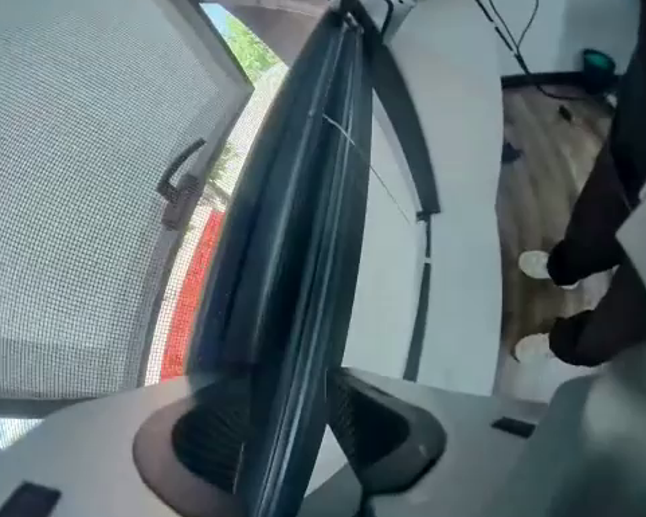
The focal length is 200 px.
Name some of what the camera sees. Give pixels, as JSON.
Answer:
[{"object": "bar", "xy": [304, 235]}]

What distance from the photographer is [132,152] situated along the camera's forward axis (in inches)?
9.02

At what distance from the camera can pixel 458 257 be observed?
2.762 feet

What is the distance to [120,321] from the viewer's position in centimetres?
22.8

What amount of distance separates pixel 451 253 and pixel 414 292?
0.852 ft

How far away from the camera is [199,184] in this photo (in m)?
0.345

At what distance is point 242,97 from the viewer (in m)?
0.428

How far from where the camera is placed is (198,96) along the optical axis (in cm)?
33.0

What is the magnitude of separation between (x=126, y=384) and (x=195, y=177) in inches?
16.42

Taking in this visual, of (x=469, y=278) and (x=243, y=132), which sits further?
(x=469, y=278)

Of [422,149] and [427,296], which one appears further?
[427,296]

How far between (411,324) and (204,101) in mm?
1003

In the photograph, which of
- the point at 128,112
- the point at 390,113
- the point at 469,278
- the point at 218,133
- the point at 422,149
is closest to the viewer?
the point at 128,112

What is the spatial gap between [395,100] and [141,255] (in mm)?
714

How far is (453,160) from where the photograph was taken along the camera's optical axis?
0.668 meters

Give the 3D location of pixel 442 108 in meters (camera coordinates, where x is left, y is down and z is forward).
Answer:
(-0.366, -0.442, 0.497)

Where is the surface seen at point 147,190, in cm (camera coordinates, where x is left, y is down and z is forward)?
(30.1, -12.6, 26.7)

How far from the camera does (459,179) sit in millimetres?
746
